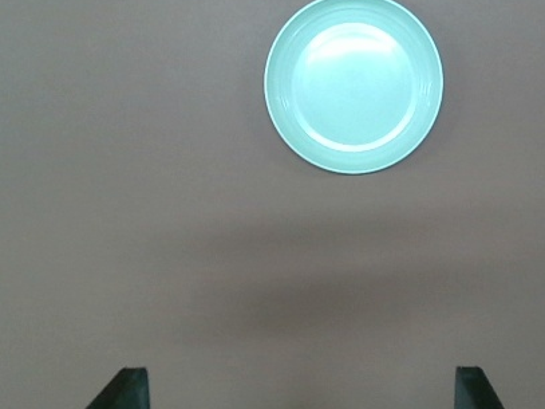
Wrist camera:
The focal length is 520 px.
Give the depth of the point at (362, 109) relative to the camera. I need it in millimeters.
585 millimeters
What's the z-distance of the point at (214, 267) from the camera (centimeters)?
65.0 centimeters
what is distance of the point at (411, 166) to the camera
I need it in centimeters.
59.9 centimeters
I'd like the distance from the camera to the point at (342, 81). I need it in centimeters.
58.2 centimeters
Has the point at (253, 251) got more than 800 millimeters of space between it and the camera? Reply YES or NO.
NO
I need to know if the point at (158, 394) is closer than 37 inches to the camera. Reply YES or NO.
YES
